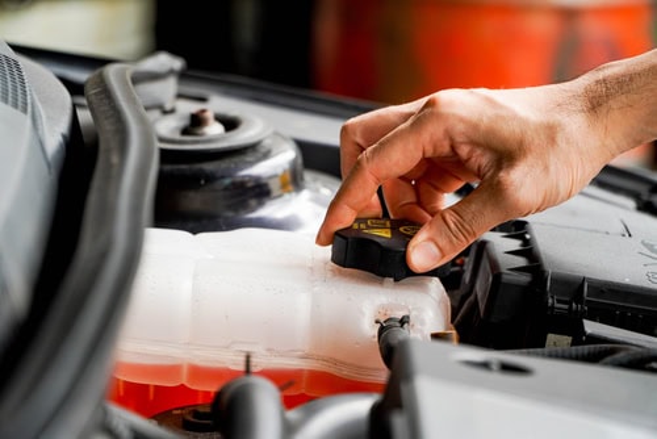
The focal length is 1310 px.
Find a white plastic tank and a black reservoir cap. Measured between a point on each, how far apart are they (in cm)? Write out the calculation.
White plastic tank: at (260, 316), depth ≈ 68.9 cm
Black reservoir cap: at (379, 247), depth ≈ 70.0 cm
Offset in the image plane ≈ 7.2 cm
Depth offset = 70.0 - 68.9 = 1.1 cm
Straight-line distance = sqrt(offset in the image plane^2 + depth offset^2) = sqrt(7.2^2 + 1.1^2) = 7.3 cm
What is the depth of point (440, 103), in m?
0.729
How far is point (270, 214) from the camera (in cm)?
79.6
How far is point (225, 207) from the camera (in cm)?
77.8
